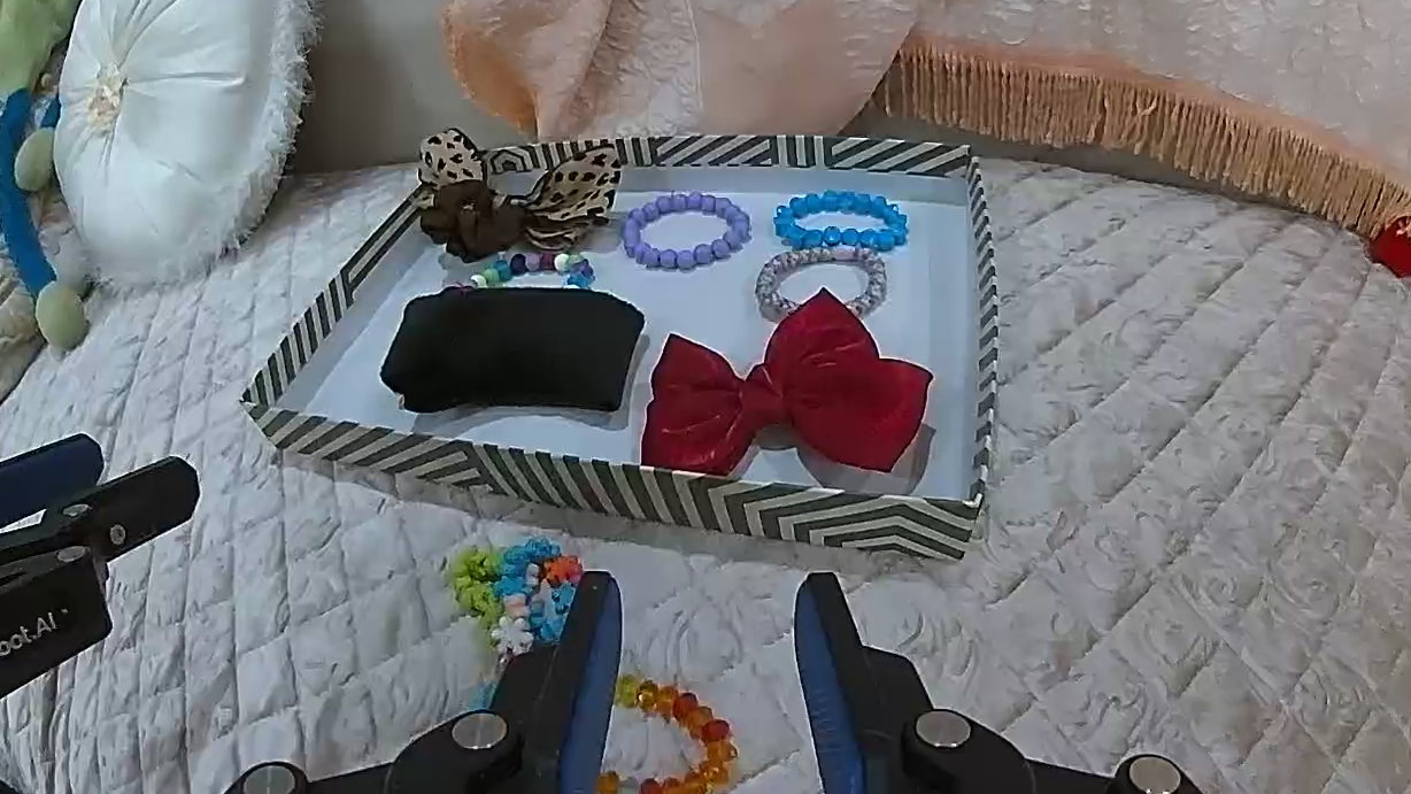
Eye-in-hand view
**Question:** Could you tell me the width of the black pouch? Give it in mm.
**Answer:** 51mm or so.

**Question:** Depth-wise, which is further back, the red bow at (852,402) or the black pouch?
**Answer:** The black pouch is further.

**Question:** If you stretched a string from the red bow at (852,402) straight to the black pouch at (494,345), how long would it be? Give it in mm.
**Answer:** About 148mm apart.

